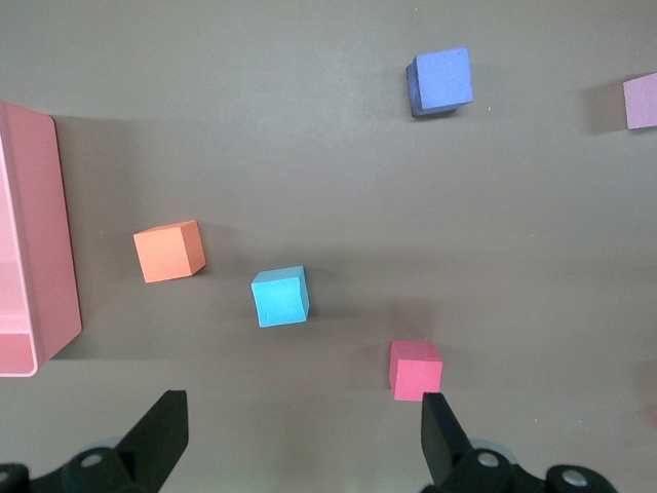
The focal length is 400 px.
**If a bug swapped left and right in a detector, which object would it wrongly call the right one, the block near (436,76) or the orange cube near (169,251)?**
the orange cube

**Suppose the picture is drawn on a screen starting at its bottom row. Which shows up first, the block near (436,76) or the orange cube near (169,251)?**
the orange cube

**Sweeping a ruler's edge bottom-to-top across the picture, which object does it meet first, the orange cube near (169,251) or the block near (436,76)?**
the orange cube

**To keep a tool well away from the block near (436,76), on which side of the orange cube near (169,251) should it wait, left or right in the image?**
left

